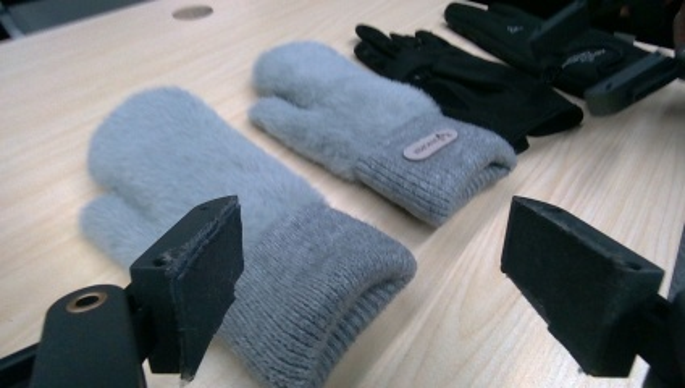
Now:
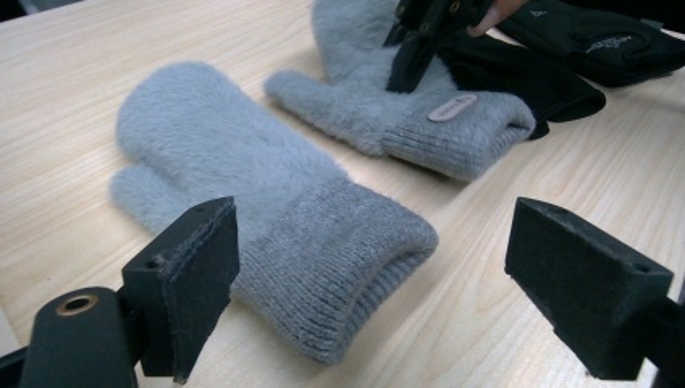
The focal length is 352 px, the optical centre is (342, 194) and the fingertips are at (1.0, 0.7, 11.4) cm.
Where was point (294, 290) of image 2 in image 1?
[265, 326]
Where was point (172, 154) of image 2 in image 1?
[143, 183]
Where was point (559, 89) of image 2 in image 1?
[537, 104]
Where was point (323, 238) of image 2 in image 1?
[297, 268]
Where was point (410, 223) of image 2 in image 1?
[385, 250]
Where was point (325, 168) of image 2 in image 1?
[300, 194]
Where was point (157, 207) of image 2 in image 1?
[126, 239]
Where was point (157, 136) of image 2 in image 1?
[129, 165]
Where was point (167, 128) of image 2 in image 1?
[139, 156]
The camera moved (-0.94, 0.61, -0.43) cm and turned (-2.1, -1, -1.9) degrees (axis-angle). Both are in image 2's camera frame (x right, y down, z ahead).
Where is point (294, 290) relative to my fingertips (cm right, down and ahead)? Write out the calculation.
In image 1: (265, 326)
Lens distortion: small
With the camera's turn undone = (265, 326) rotated by (2.1, 1, 1.9) degrees = (268, 309)
Parallax in x = 268 - 294 = -26 px
Pixels from centre = 268 - 342 = -74 px
Depth = (focal length * move right - pixels from centre * move ahead) / parallax = (352 * (-0.94) - (-74) * (-0.43)) / (-26) = (-330.88 - 31.82) / (-26) = -362.7 / (-26) = 13.9 cm
Right of the camera = (x - centre x) * depth / focal length = (294 - 342) * 13.9 / 352 = -1.9 cm
Down from the camera = (y - centre y) * depth / focal length = (290 - 194) * 13.9 / 352 = 3.8 cm
From the fingertips = (right, down, depth) - fingertips = (-1.9, 3.8, 13.9) - (1.0, 0.7, 11.4) = (-2.9, 3.1, 2.5) cm
Is that point where the fingertips would close? no
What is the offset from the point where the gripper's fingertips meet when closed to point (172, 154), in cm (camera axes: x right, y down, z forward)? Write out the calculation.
In image 1: (143, 183)
Lens distortion: small
With the camera's turn undone = (143, 183) rotated by (2.1, 1, 1.9) degrees = (151, 164)
Parallax in x = 151 - 172 = -21 px
Pixels from centre = 151 - 342 = -191 px
Depth = (focal length * move right - pixels from centre * move ahead) / parallax = (352 * (-0.94) - (-191) * (-0.43)) / (-21) = (-330.88 - 82.13) / (-21) = -413.01 / (-21) = 19.7 cm
Right of the camera = (x - centre x) * depth / focal length = (172 - 342) * 19.7 / 352 = -9.5 cm
Down from the camera = (y - centre y) * depth / focal length = (154 - 194) * 19.7 / 352 = -2.2 cm
From the fingertips = (right, down, depth) - fingertips = (-9.5, -2.2, 19.7) - (1.0, 0.7, 11.4) = (-10.5, -2.9, 8.3) cm
Is that point where the fingertips would close? no
